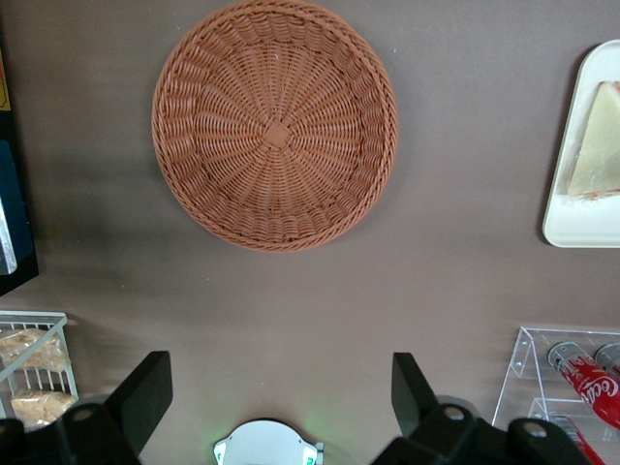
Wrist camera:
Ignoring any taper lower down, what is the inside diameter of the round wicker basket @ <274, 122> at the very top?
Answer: 27.5cm
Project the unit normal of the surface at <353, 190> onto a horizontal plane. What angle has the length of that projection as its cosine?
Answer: 30°
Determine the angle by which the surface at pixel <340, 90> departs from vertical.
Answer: 88°
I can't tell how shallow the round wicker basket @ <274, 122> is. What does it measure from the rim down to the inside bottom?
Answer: 4.5cm
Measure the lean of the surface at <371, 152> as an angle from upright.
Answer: 28°
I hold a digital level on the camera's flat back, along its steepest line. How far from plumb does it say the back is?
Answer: 70°
